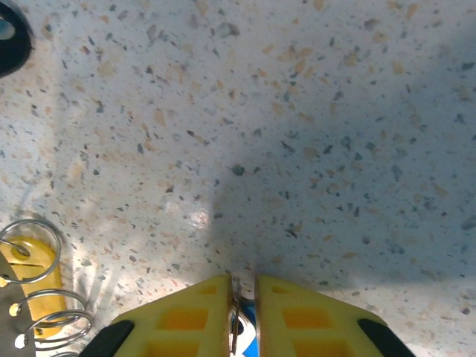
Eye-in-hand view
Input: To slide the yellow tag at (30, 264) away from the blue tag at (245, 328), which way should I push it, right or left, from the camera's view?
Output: left
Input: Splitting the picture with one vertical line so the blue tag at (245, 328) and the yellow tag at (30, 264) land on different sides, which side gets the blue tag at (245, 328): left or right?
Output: right
